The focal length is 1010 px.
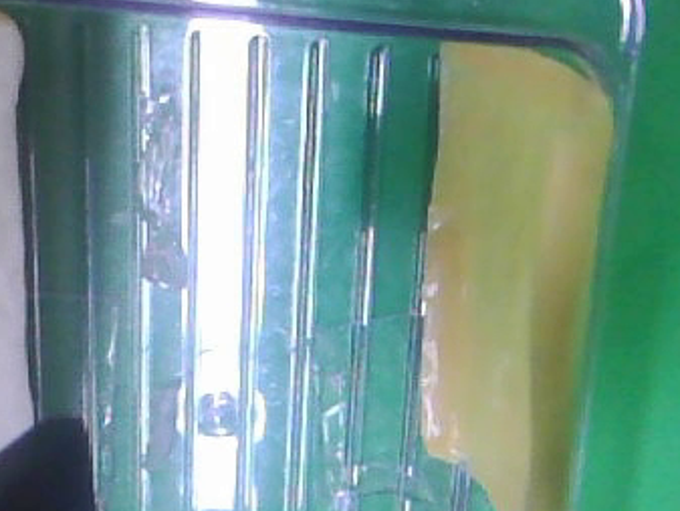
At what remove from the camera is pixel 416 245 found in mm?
188

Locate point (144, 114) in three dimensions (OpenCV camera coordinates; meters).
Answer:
(-0.036, -0.026, 0.190)

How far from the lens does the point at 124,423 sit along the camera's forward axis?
8.33 inches

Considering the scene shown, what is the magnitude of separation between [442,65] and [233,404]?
0.080m

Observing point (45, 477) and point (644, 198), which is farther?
point (644, 198)

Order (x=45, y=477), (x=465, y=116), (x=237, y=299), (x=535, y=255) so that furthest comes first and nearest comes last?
(x=237, y=299) > (x=465, y=116) > (x=535, y=255) > (x=45, y=477)

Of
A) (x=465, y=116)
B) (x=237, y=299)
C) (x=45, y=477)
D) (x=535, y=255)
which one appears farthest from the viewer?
(x=237, y=299)

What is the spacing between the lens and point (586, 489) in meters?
0.198

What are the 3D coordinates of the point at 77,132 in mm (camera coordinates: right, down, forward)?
(-49, -23, 193)

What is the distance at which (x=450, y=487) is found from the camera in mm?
202

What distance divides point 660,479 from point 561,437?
0.025 m

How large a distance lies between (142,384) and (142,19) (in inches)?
2.87

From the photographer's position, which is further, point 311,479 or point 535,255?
point 311,479

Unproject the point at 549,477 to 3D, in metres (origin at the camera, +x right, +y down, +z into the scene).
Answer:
(0.038, 0.041, 0.184)

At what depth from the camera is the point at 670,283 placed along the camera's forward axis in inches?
7.15

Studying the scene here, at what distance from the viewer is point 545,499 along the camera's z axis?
0.186 metres

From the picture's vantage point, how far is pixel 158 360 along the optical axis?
0.206 meters

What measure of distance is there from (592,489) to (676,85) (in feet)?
0.263

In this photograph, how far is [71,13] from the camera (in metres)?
0.186

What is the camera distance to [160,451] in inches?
8.34

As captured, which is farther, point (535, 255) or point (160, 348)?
point (160, 348)

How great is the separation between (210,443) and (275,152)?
0.206 feet

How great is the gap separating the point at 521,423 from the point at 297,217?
56 mm
